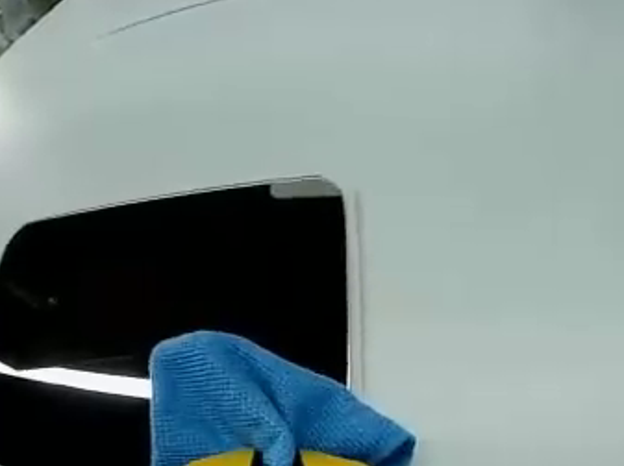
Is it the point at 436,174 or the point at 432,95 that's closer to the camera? The point at 436,174 is closer.
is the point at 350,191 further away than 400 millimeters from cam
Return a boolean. false
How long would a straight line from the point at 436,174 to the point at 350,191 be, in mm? They're about 45 millimeters apart.
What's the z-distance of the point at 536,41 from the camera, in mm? Roughly 273 millimeters.
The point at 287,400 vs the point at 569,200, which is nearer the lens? It's the point at 287,400.
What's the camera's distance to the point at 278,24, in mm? The camera is 330 millimeters from the point at 278,24.
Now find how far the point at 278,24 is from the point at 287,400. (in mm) Looks like 333 millimeters.
